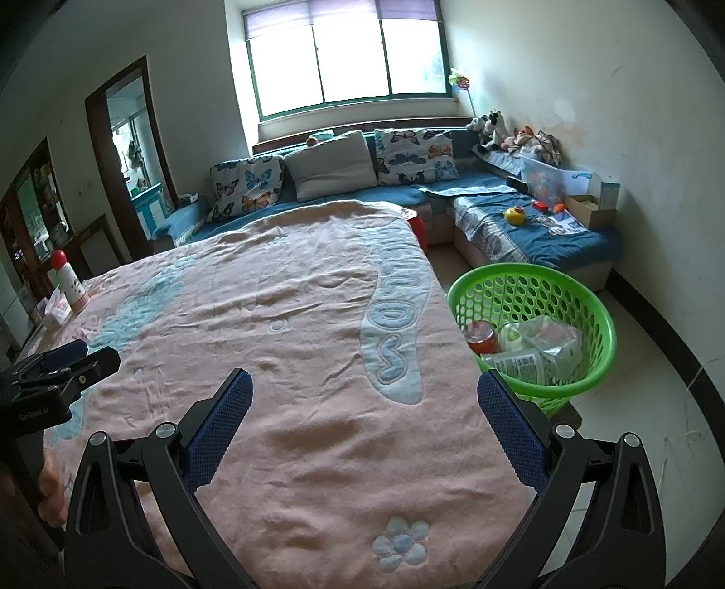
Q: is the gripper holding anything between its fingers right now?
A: No, it's empty
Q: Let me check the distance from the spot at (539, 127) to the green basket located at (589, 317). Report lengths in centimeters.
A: 178.6
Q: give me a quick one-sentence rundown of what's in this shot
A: A gripper is over a table with a pink cloth, with a green basket to the right and a blue-covered sofa under a window at the back.
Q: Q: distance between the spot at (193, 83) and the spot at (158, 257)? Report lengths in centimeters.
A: 195.5
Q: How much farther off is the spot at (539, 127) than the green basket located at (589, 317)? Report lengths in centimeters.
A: 105.3
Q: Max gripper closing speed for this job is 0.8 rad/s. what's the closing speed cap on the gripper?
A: 0.8 rad/s
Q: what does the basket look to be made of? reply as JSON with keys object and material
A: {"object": "basket", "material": "plastic"}
